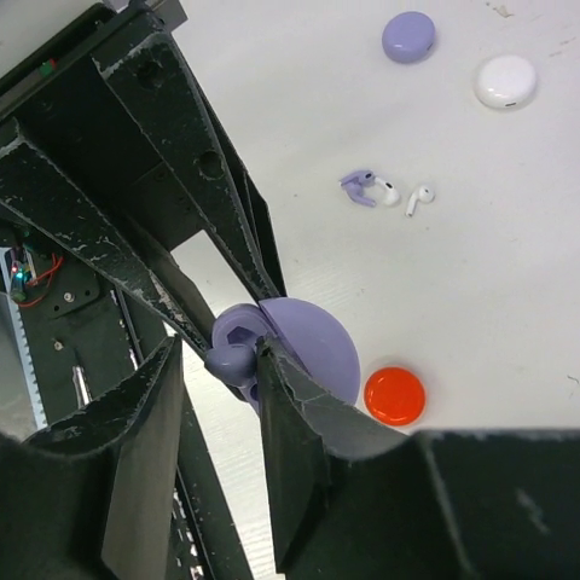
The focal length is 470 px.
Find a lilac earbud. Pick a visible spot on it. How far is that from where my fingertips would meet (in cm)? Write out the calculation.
Where the fingertips would meet: pixel (220, 345), depth ≈ 14.9 cm
Lilac earbud: pixel (364, 178), depth ≈ 44.5 cm
Forward = object depth − fingertip depth = 44.5 − 14.9 = 29.6 cm
Right of the fingertips ≈ 13.3 cm
Down from the fingertips ≈ -12.4 cm
Total distance = √(forward² + right² + down²) = √(29.6² + 13.3² + (-12.4)²) = 34.7 cm
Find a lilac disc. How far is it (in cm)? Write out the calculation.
Pixel: (410, 33)
Edge pixels: (382, 38), (434, 38)
Apparent size = 434 − 382 = 52 px
Physical size ≈ 4.8 cm
Distance from the camera = focal length × physical size / apparent size = 470 × 4.8 / 52 = 43.4 cm
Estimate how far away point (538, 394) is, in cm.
37.6
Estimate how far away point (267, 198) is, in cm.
48.1
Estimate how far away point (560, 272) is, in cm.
39.1
